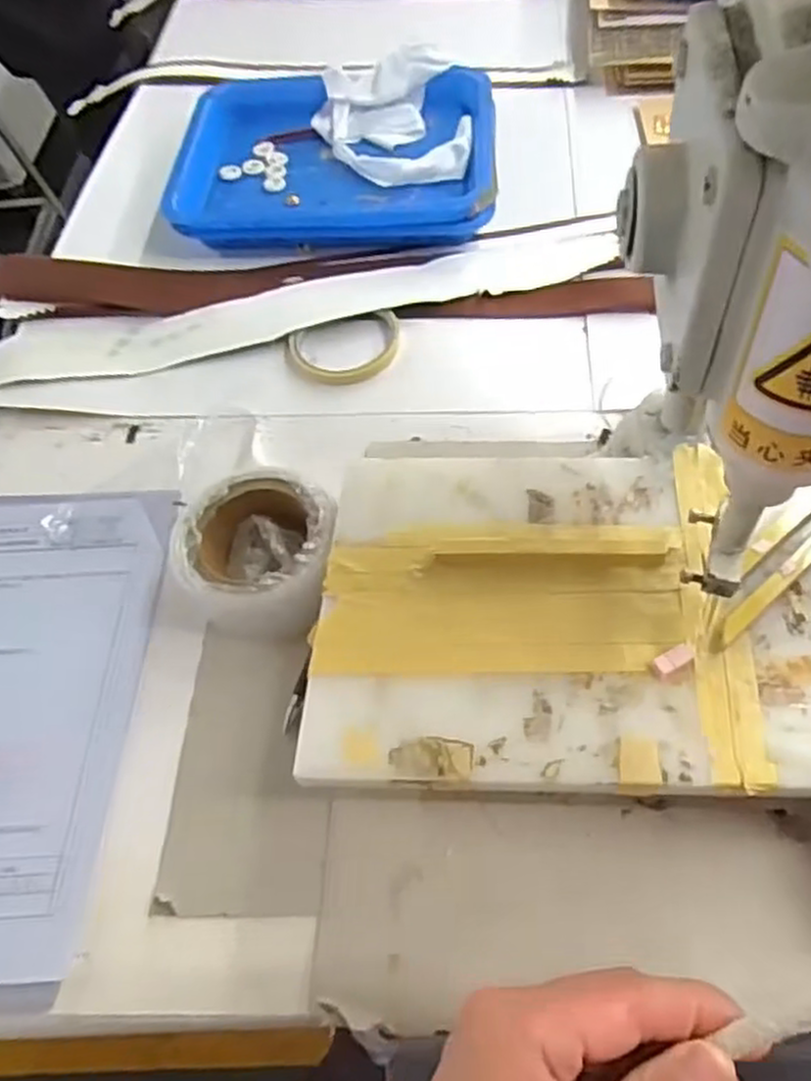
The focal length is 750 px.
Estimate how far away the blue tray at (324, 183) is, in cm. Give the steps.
Opposite edges: (167, 181), (496, 170)
True size ≈ 30.7 cm
Size in the image = √((496 − 167)² + (181 − 170)²) = 329 px
Depth = focal length × true size / size in the image = 750 × 30.7 / 329 = 70.0 cm
